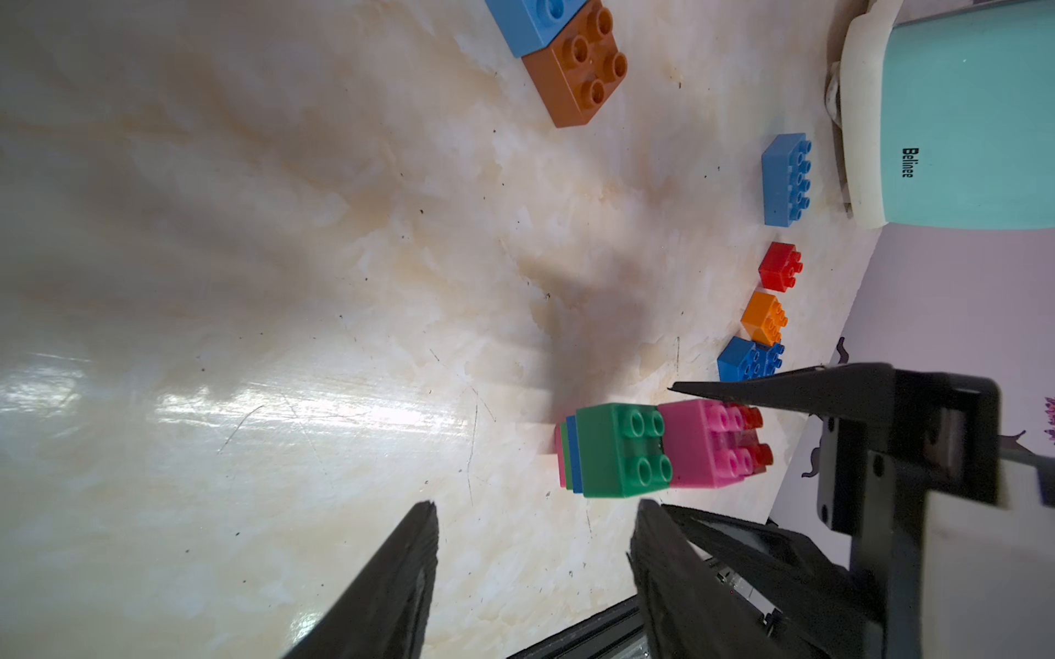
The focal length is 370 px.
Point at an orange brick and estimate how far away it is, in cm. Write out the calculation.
Location: (577, 72)
Endpoints: (556, 37), (607, 98)
Span in pixels = sqrt((607 - 556)^2 + (98 - 37)^2) = 80 px
Physical span: about 2.9 cm
Distance from the camera = focal length * physical span / span in pixels = 370 * 2.9 / 80 = 13.4 cm
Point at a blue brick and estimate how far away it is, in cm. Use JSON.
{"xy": [786, 166], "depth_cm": 28.6}
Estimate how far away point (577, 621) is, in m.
0.304
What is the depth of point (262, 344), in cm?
11.9
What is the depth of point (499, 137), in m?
0.150
